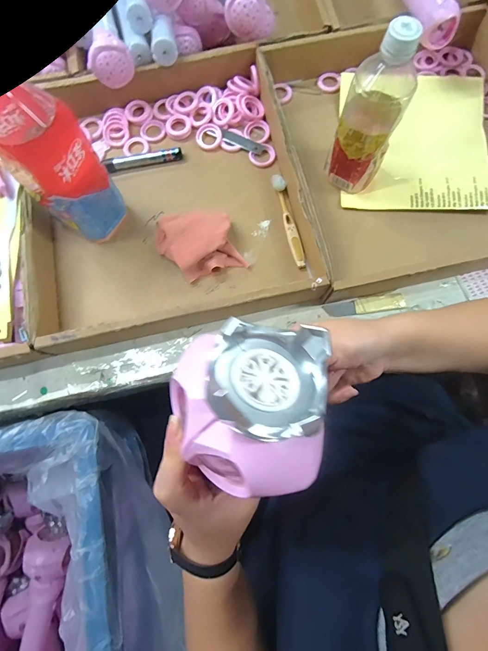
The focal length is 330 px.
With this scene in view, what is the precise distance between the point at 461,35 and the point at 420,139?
19.4 cm

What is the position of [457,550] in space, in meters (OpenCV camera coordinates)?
(0.136, 0.143, 0.209)

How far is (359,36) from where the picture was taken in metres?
0.459

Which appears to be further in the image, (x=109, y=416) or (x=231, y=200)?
(x=109, y=416)

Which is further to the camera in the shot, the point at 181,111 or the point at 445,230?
the point at 181,111

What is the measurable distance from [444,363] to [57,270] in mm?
474

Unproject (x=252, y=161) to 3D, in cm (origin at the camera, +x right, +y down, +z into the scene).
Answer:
(1.2, -23.7, 47.4)

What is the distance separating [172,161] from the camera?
18.67 inches

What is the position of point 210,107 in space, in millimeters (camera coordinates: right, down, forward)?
(-49, -321, 484)

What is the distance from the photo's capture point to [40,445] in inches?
14.62

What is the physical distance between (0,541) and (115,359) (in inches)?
17.54

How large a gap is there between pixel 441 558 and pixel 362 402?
0.225 metres

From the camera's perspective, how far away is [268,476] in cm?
17.4

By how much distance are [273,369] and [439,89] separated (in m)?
0.564

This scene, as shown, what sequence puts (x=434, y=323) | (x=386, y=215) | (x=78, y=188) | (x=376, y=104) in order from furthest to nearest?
1. (x=386, y=215)
2. (x=376, y=104)
3. (x=78, y=188)
4. (x=434, y=323)

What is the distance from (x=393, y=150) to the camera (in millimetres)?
467

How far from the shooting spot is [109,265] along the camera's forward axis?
0.445 meters

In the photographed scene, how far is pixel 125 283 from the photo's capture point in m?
0.432

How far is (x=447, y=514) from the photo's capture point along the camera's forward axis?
22.9 cm

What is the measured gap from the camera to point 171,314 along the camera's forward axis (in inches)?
14.60

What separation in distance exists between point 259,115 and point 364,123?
158 mm

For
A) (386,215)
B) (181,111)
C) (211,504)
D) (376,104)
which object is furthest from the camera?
(181,111)

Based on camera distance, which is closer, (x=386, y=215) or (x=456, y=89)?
(x=386, y=215)
